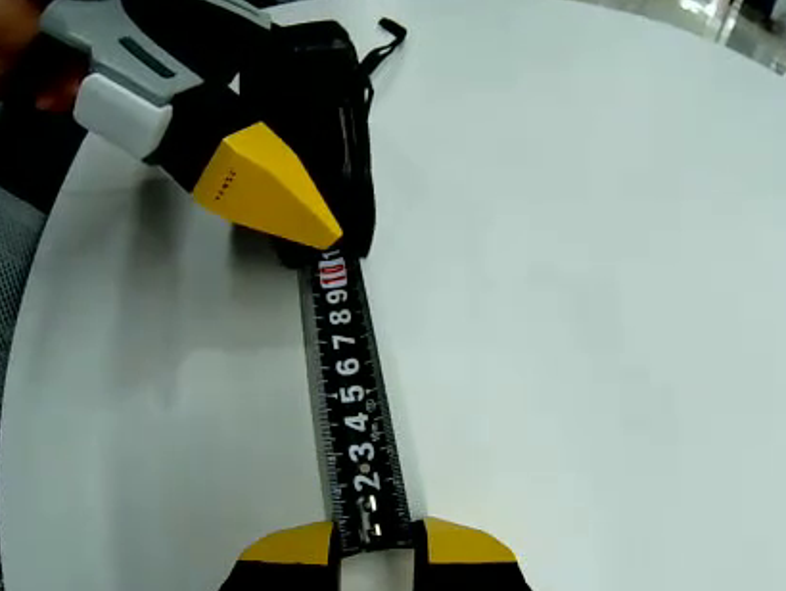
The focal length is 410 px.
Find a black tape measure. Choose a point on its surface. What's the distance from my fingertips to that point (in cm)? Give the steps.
Where the fingertips would meet: pixel (393, 502), depth ≈ 12.5 cm
Black tape measure: pixel (355, 430), depth ≈ 12.1 cm
Forward = object depth - fingertip depth = 12.1 - 12.5 = -0.4 cm
Right of the fingertips ≈ -1.2 cm
Down from the fingertips ≈ -2.7 cm
Total distance = sqrt(forward^2 + right^2 + down^2) = sqrt((-0.4)^2 + (-1.2)^2 + (-2.7)^2) = 3.0 cm
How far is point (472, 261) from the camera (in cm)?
16.3
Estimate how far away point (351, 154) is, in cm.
14.3
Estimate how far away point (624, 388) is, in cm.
13.7
